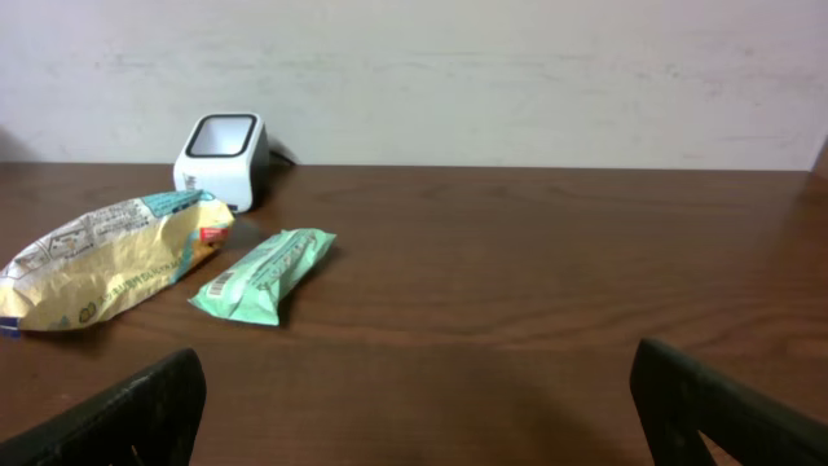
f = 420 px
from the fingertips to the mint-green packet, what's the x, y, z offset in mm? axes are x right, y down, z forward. -133, 17, 233
